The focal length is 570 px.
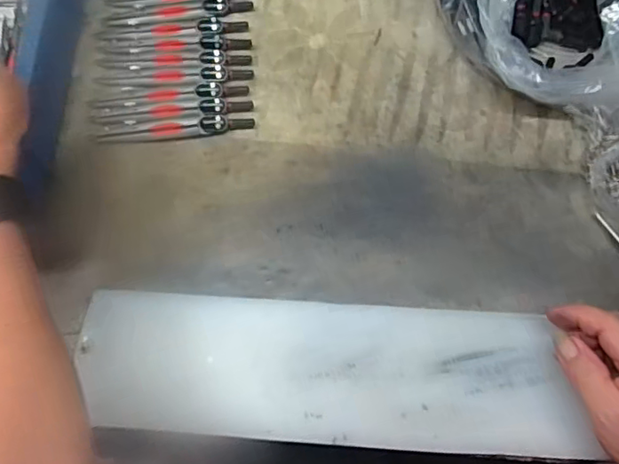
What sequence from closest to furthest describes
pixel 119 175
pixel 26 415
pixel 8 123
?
pixel 26 415
pixel 8 123
pixel 119 175

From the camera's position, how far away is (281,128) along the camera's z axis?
1.538 feet

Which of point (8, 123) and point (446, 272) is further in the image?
point (446, 272)

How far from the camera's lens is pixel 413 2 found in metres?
0.50

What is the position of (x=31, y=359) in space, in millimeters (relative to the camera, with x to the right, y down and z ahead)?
(-130, 60, 282)

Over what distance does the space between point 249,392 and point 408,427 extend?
10.9 cm

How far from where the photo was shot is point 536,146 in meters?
0.44

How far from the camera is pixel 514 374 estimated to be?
38.3cm

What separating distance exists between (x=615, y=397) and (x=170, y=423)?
10.78 inches

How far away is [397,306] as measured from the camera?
412mm

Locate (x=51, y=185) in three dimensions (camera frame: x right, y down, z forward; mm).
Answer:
(-199, -36, 462)

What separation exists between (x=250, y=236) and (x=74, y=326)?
0.14 m

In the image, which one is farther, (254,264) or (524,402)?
(254,264)

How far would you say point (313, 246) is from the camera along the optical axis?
0.43 metres

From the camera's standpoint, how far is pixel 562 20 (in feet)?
1.51

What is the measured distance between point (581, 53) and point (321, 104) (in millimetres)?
223

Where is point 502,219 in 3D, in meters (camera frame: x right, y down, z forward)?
(0.149, -0.010, 0.431)

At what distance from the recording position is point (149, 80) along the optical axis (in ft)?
1.58

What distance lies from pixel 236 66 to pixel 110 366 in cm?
25.6

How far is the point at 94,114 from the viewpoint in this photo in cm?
48.1

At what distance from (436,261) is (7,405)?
0.925 feet

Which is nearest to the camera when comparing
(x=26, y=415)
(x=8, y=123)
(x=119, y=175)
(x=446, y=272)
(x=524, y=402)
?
(x=26, y=415)

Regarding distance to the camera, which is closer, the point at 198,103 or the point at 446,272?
the point at 446,272
